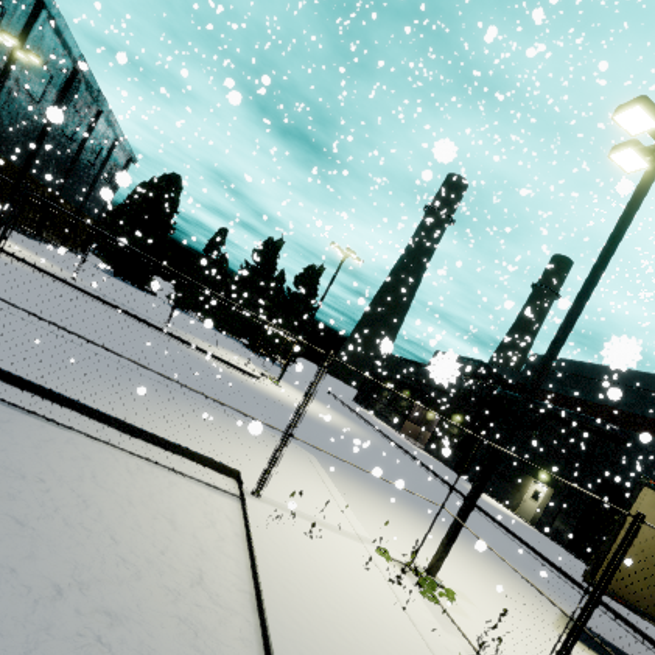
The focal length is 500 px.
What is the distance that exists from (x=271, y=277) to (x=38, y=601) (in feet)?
194

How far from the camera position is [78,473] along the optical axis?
6.64 m

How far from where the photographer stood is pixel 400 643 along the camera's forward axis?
587 centimetres

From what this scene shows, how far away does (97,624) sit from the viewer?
4.01m

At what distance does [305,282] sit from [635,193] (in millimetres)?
48753

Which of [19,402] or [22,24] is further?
[22,24]

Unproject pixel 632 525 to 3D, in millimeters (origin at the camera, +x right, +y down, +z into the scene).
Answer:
(3970, 2569, 5987)

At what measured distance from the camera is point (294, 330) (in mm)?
58611

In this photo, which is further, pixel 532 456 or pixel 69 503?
pixel 532 456

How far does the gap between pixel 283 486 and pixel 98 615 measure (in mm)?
6294

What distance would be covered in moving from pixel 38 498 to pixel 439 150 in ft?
17.9

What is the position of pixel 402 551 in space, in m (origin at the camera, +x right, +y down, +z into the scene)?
(1.72, 5.17, 10.79)

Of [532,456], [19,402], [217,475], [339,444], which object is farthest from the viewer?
[532,456]

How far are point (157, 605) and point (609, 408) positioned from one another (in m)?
30.1

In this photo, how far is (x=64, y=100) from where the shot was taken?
48113 mm

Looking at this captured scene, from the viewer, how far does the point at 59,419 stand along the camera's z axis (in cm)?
826

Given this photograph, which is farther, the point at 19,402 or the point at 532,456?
the point at 532,456

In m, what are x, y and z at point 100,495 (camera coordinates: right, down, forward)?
(-2.90, 2.18, 6.31)

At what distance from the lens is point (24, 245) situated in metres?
38.3

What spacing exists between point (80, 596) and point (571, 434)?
1244 inches

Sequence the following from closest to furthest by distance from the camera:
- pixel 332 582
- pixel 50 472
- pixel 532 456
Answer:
pixel 50 472 < pixel 332 582 < pixel 532 456

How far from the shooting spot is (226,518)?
7.52m

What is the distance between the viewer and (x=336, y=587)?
6619 millimetres
